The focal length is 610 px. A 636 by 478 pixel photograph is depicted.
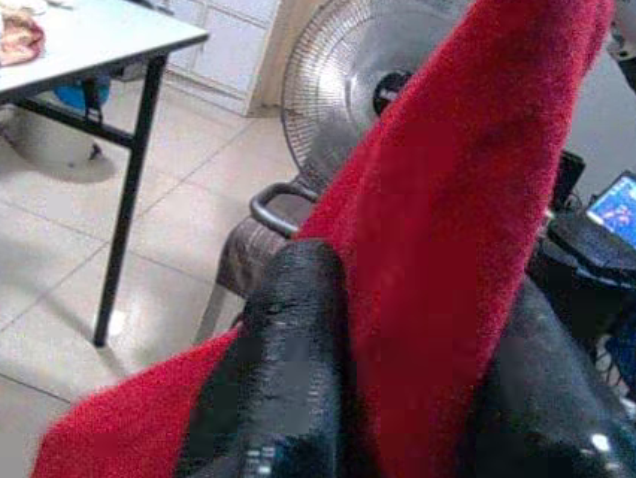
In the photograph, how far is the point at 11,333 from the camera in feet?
4.001

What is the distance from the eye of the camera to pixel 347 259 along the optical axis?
8.1 cm

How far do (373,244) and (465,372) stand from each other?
1.9 cm

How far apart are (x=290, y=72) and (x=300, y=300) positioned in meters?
1.061

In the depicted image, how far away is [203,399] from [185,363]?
50 mm

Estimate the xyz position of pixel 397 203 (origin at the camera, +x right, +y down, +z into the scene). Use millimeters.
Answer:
(9, -4, 70)

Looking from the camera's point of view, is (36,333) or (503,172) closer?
(503,172)

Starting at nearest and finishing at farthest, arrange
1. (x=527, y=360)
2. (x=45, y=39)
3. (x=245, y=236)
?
(x=527, y=360), (x=45, y=39), (x=245, y=236)

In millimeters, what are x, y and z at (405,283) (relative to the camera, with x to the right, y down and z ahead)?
(9, 5, 64)

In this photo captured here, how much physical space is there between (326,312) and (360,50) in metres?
1.016

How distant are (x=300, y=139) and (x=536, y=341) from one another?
1.075 m

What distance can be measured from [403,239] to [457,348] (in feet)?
0.044

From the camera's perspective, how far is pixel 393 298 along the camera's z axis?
2.57 inches

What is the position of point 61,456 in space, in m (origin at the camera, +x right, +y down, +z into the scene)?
(-0.049, 0.042, 0.117)

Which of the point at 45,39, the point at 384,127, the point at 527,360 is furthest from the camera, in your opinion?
the point at 45,39

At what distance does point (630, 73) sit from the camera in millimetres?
365

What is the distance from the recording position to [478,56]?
0.063 metres

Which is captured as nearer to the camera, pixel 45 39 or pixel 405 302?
pixel 405 302

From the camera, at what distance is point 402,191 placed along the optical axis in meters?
0.070

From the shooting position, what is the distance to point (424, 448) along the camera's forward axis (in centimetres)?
6.3

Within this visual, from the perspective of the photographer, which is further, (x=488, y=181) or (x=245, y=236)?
(x=245, y=236)

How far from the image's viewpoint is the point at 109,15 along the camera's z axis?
35.88 inches

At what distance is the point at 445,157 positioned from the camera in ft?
0.211
